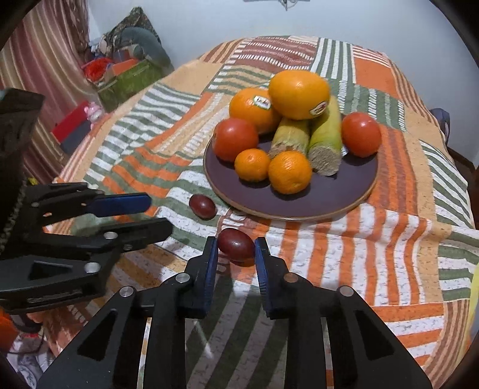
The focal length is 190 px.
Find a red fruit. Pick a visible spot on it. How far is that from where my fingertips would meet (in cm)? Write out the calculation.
Where the fingertips would meet: at (235, 249), depth ≈ 12.9 cm
Red fruit: at (235, 135), depth ≈ 17.1 cm
Ahead = object depth - fingertip depth = 17.1 - 12.9 = 4.2 cm
Right of the fingertips ≈ 0.0 cm
Down from the fingertips ≈ -9.7 cm
Distance = √(ahead² + right² + down²) = √(4.2² + 0.0² + (-9.7)²) = 10.6 cm
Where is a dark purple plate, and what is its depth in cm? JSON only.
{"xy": [328, 197], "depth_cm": 14.2}
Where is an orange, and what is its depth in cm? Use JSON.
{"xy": [300, 93], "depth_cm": 13.8}
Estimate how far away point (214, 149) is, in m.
0.189
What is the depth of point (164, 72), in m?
1.256
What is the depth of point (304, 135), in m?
0.164
